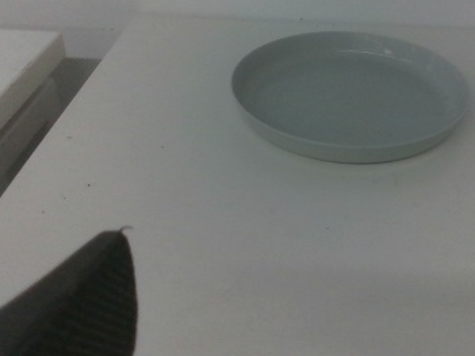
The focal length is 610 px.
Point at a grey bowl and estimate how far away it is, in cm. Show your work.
Pixel: (353, 98)
Opposite edges: (232, 89), (467, 105)
Size in the image = sqrt((467 - 232)^2 + (105 - 89)^2) = 236 px
True size: about 17.7 cm
Distance from the camera = focal length * true size / size in the image = 610 * 17.7 / 236 = 45.8 cm
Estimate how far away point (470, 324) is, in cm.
30.1
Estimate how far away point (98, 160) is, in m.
0.407
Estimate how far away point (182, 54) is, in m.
0.545
